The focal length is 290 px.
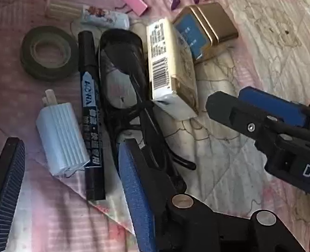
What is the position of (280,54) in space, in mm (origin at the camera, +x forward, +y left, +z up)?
(394, -192, 94)

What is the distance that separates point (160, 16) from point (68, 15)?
0.102 metres

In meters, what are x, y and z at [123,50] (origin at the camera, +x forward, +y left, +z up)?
(0.237, 0.026, 0.064)

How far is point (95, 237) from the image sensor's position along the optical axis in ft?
0.631

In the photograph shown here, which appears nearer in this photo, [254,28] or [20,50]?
[20,50]

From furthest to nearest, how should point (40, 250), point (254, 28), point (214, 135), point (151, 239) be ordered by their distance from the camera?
point (254, 28) → point (214, 135) → point (40, 250) → point (151, 239)

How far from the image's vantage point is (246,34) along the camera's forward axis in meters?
0.361

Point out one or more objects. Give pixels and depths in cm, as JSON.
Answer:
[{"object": "tape roll", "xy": [49, 51], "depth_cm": 21.1}, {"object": "white plug adapter", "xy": [61, 138], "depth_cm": 18.4}, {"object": "small tube", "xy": [103, 16], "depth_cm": 23.8}, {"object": "black marker", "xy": [90, 111], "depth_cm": 20.5}]

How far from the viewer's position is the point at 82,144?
7.48 inches

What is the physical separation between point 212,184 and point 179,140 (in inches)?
2.07

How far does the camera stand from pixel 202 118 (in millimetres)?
276

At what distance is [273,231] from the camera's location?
0.264 feet

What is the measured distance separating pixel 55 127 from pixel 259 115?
0.443 feet

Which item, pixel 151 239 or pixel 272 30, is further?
pixel 272 30

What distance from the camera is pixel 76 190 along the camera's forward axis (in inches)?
7.67

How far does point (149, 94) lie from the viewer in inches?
9.27

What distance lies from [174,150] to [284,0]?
1.379 feet

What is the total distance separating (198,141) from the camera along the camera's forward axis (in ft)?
0.873
